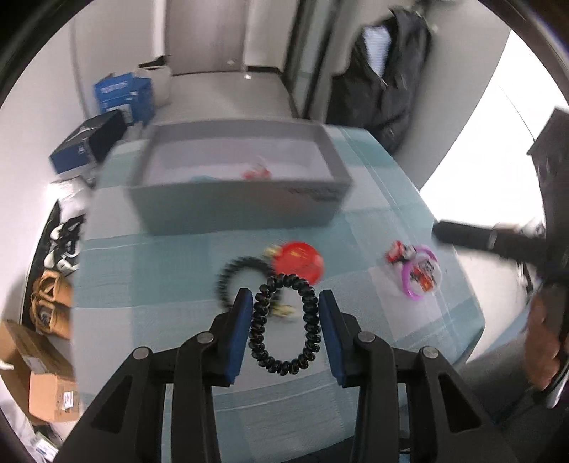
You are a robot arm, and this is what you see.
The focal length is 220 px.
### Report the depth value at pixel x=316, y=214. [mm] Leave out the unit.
196

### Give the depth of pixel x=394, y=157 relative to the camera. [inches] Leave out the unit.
20.6

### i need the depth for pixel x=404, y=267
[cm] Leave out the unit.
18.2

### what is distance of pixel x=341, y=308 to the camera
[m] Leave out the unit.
0.175

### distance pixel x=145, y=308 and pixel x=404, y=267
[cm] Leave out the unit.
22.8

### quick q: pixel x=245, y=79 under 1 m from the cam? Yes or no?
No

